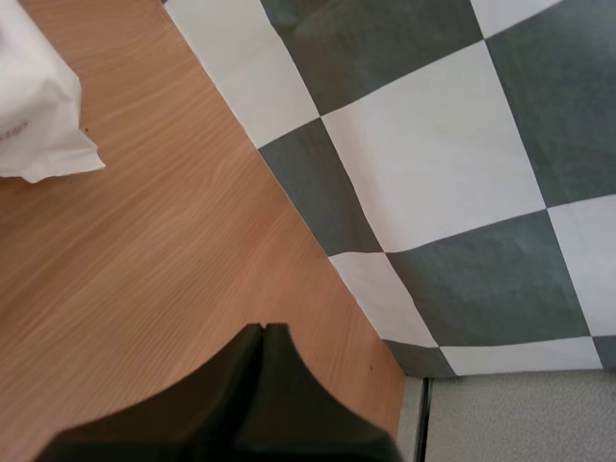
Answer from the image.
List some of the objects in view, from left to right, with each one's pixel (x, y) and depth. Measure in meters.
1. white plastic bag: [40, 136]; 0.182 m
2. checkered paper sheet: [453, 162]; 0.312 m

